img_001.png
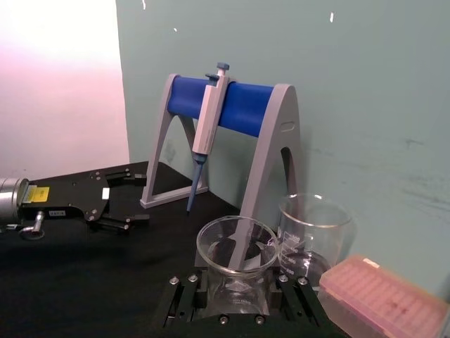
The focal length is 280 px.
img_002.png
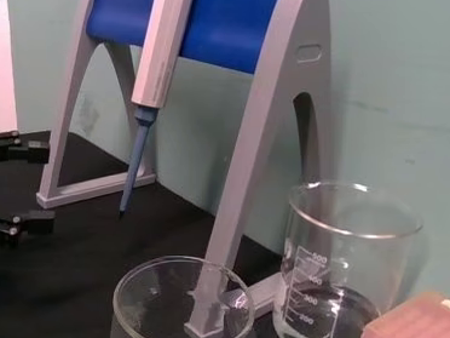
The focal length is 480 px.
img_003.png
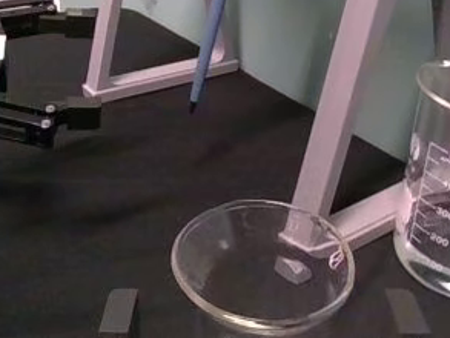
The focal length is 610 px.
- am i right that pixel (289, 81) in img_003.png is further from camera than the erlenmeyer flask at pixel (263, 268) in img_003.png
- Yes
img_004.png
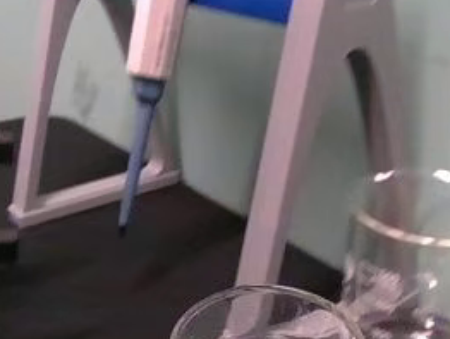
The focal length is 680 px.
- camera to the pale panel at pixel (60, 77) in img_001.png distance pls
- 908 mm or so.
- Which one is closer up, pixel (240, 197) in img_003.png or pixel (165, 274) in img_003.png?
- Pixel (165, 274) in img_003.png.
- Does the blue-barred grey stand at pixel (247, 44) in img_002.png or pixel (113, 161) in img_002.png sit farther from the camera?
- Pixel (113, 161) in img_002.png, by depth.
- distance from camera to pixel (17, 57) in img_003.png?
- It's 658 mm away.
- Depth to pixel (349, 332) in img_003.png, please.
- Somewhere near 330 mm.
